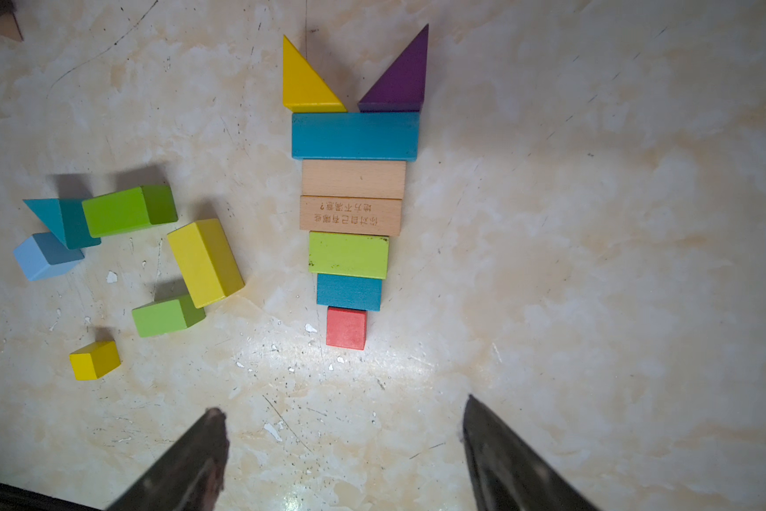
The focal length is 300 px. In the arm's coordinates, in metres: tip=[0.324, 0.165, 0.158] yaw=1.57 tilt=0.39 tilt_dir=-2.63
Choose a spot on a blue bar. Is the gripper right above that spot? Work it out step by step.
Blue bar: pixel (342, 291)
Going straight down, the gripper lands at: (381, 304)
Offset right in the picture ≈ -0.030 m
Offset up in the picture ≈ 0.008 m
Picture right, in the arm's axes = (cos(yaw), sin(yaw)) = (cos(1.57), sin(1.57)) = (0.001, 1.000)
Picture up, in the arm's axes = (-sin(yaw), cos(yaw)) = (-1.000, 0.001)
Move = offset right × picture right + offset up × picture up = -0.030 × (0.001, 1.000) + 0.008 × (-1.000, 0.001) = (-0.008, -0.030) m
Goal = tip + move = (0.324, 0.165) + (-0.008, -0.030) = (0.316, 0.135) m
Length of the move = √((-0.008)² + (-0.030)²) = 0.031 m
Lined up (within 0.02 m)? 0.031 ≥ 0.02, so no
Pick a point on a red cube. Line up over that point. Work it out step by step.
Red cube: pixel (345, 321)
Going straight down, the gripper lands at: (381, 304)
Offset right in the picture ≈ -0.028 m
Offset up in the picture ≈ -0.014 m
Picture right, in the arm's axes = (cos(yaw), sin(yaw)) = (cos(1.57), sin(1.57)) = (0.001, 1.000)
Picture up, in the arm's axes = (-sin(yaw), cos(yaw)) = (-1.000, 0.001)
Move = offset right × picture right + offset up × picture up = -0.028 × (0.001, 1.000) + (-0.014) × (-1.000, 0.001) = (0.014, -0.028) m
Goal = tip + move = (0.324, 0.165) + (0.014, -0.028) = (0.338, 0.137) m
Length of the move = √(0.014² + (-0.028)²) = 0.031 m
Lined up already (within 0.02 m)? 0.031 ≥ 0.02, so no
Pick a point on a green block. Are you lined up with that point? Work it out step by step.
Green block: pixel (351, 255)
Going straight down, the gripper lands at: (381, 304)
Offset right in the picture ≈ -0.023 m
Offset up in the picture ≈ 0.035 m
Picture right, in the arm's axes = (cos(yaw), sin(yaw)) = (cos(1.57), sin(1.57)) = (0.001, 1.000)
Picture up, in the arm's axes = (-sin(yaw), cos(yaw)) = (-1.000, 0.001)
Move = offset right × picture right + offset up × picture up = -0.023 × (0.001, 1.000) + 0.035 × (-1.000, 0.001) = (-0.035, -0.023) m
Goal = tip + move = (0.324, 0.165) + (-0.035, -0.023) = (0.289, 0.142) m
Length of the move = √((-0.035)² + (-0.023)²) = 0.042 m
Lined up (within 0.02 m)? 0.042 ≥ 0.02, so no
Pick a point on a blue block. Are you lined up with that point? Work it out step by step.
Blue block: pixel (383, 134)
Going straight down, the gripper lands at: (381, 304)
Offset right in the picture ≈ 0.000 m
Offset up in the picture ≈ 0.113 m
Picture right, in the arm's axes = (cos(yaw), sin(yaw)) = (cos(1.57), sin(1.57)) = (0.001, 1.000)
Picture up, in the arm's axes = (-sin(yaw), cos(yaw)) = (-1.000, 0.001)
Move = offset right × picture right + offset up × picture up = 0.000 × (0.001, 1.000) + 0.113 × (-1.000, 0.001) = (-0.113, 0.000) m
Goal = tip + move = (0.324, 0.165) + (-0.113, 0.000) = (0.211, 0.165) m
Length of the move = √((-0.113)² + 0.000²) = 0.113 m
Lined up (within 0.02 m)? 0.113 ≥ 0.02, so no
